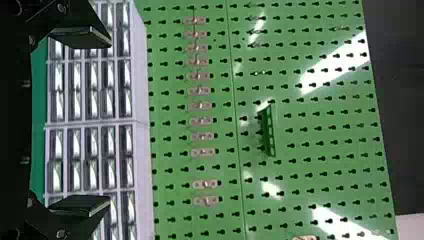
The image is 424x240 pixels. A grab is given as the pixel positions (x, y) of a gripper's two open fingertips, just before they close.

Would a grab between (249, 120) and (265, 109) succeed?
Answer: No

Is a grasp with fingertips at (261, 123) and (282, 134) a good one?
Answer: Yes

